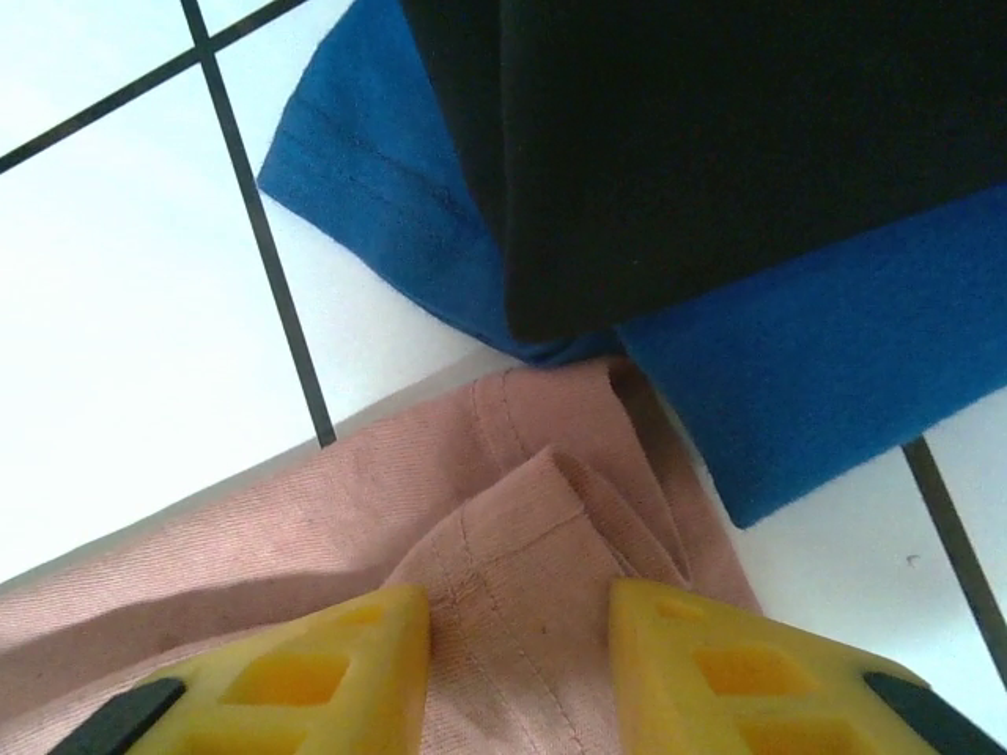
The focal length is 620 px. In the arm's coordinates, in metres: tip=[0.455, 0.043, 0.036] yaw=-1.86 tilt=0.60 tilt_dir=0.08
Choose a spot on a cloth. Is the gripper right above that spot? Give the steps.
Cloth: at (526, 488)
Where the gripper would land: (516, 613)
Error right in the image ~ 0.002 m
Error up in the image ~ 0.019 m
Image right, in the arm's axes = (cos(yaw), sin(yaw)) = (cos(-1.86), sin(-1.86)) = (-0.285, -0.958)
Image up, in the arm's axes = (-sin(yaw), cos(yaw)) = (0.958, -0.285)
Move = error right * image right + error up * image up = 0.002 * (-0.285, -0.958) + 0.019 * (0.958, -0.285) = (0.018, -0.007) m
Goal = tip + move = (0.455, 0.043) + (0.018, -0.007) = (0.473, 0.036) m
Length of the move = sqrt(0.018**2 + (-0.007)**2) = 0.019 m
Lined up (within 0.02 m)? 0.019 < 0.02, so yes
